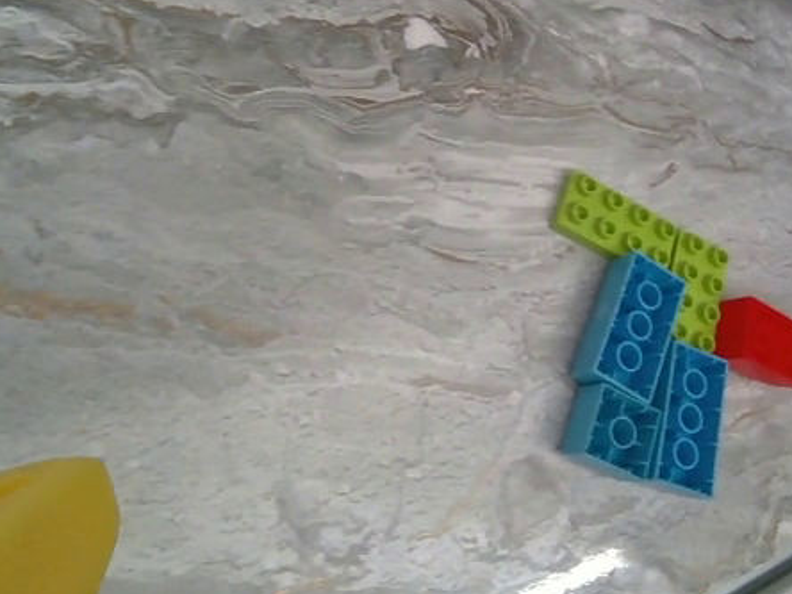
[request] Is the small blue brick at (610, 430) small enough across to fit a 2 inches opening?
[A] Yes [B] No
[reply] A
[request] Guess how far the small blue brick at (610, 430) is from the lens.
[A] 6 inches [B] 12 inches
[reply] B
